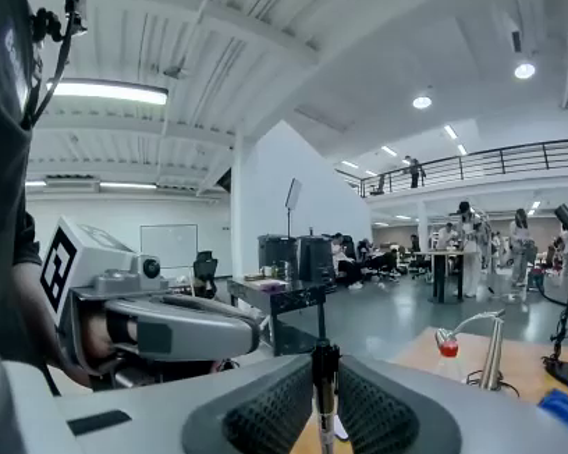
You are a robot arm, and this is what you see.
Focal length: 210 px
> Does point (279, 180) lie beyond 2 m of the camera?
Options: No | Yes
Yes
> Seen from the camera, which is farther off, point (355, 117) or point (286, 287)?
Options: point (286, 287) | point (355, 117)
point (355, 117)
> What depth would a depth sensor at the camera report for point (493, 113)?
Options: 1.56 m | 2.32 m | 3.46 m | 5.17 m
3.46 m
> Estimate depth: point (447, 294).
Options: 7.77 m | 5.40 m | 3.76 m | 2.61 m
2.61 m
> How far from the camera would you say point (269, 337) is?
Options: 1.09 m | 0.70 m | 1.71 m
1.71 m
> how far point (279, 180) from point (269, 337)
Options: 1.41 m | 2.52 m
2.52 m
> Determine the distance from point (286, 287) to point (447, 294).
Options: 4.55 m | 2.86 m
2.86 m
